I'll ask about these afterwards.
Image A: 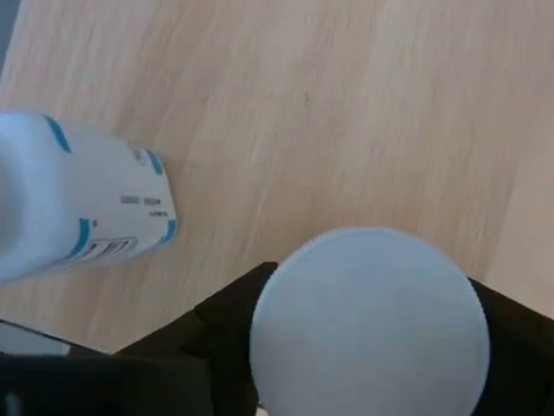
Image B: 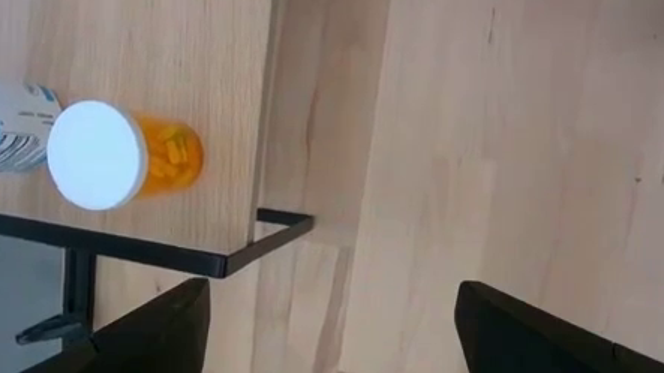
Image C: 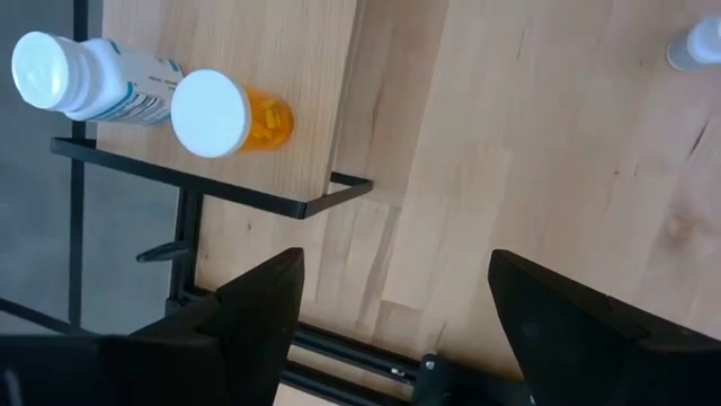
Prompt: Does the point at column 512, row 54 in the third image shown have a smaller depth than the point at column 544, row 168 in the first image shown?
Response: Nope.

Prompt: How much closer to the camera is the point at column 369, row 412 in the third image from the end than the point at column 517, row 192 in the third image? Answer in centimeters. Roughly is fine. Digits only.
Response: 30

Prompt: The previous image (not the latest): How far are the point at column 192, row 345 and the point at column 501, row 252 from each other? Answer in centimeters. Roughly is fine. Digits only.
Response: 33

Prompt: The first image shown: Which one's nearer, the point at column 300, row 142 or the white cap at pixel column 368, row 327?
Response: white cap at pixel column 368, row 327

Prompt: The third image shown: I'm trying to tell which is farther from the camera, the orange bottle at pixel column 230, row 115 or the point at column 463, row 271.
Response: point at column 463, row 271

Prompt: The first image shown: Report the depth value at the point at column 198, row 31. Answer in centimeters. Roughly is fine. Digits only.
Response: 16

